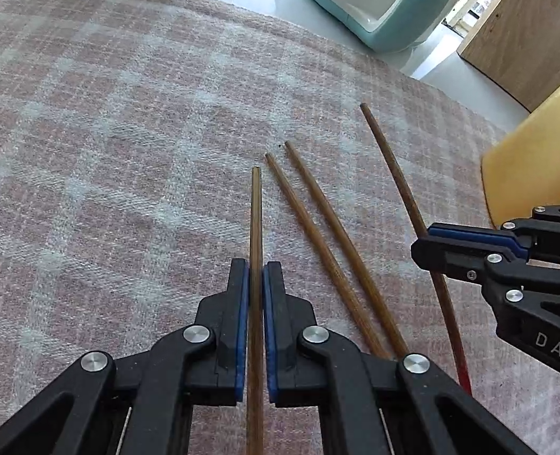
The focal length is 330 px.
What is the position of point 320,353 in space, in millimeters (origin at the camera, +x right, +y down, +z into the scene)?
(11, 32, 78)

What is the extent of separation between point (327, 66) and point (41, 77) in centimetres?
20.5

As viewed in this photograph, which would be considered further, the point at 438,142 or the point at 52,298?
the point at 438,142

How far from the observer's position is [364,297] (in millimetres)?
178

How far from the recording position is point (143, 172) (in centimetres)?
15.4

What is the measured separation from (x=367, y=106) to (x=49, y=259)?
0.227 meters

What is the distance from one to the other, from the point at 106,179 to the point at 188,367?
4.45 inches

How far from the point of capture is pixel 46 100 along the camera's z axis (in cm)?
14.2

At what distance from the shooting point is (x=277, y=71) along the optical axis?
0.682 ft

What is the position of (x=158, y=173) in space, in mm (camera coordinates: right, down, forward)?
(-62, -27, 157)

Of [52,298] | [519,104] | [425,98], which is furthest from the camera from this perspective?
[519,104]

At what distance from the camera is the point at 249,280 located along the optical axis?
11.5 cm

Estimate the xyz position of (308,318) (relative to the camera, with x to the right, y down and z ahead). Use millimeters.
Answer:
(9, 27, 96)

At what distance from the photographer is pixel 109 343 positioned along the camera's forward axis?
125mm

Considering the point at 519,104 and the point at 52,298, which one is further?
the point at 519,104

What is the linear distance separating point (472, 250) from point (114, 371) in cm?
14.6

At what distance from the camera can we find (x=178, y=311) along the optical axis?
141 millimetres

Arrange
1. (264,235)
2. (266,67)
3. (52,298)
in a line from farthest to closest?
(266,67), (264,235), (52,298)

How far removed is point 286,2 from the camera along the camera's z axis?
24.9 cm

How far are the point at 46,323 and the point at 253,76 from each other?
0.622ft

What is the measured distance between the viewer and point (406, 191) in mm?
208

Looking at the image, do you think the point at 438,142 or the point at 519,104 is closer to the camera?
the point at 438,142

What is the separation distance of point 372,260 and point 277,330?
11.5 cm
